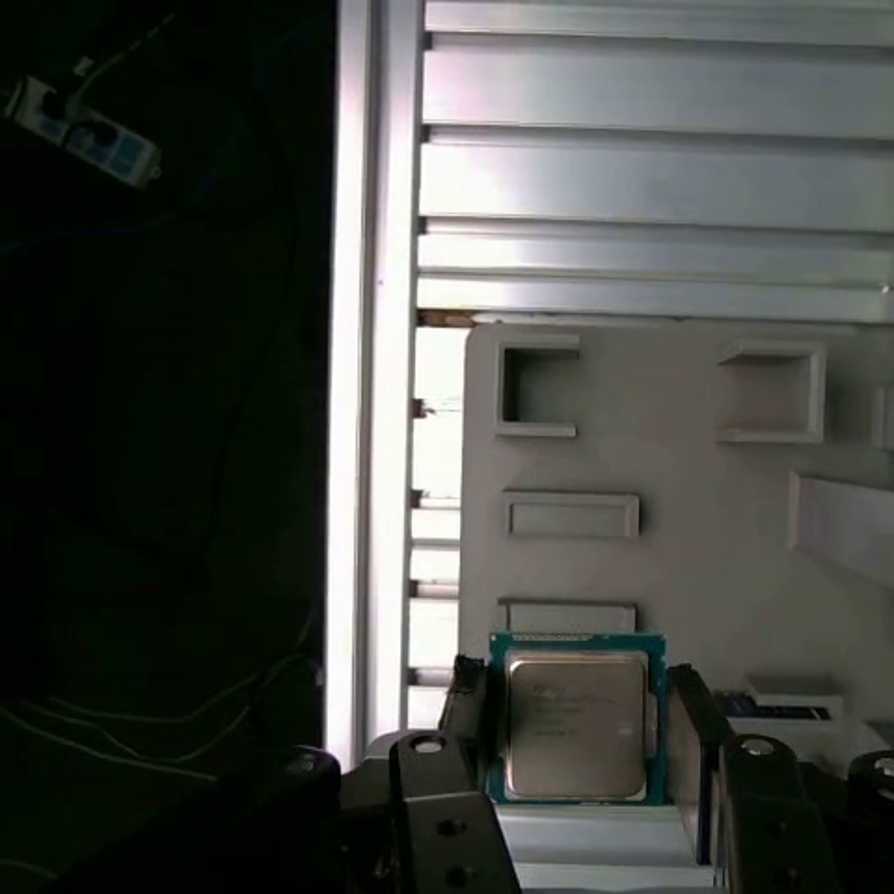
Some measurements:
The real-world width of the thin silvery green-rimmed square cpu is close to thirty-two millimetres.
